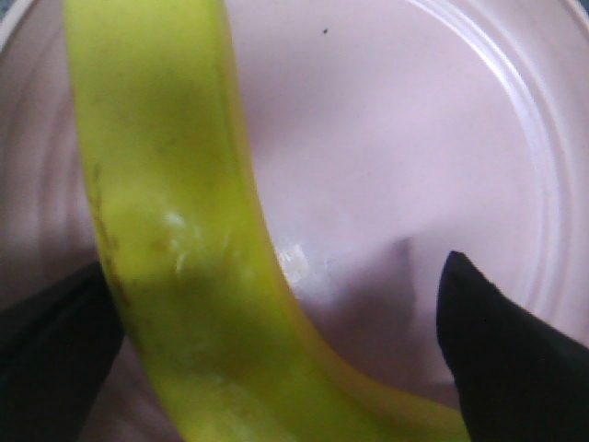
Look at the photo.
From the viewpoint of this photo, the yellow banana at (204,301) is 9.4 centimetres away.
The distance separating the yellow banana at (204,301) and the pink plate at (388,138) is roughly 8.7 centimetres.
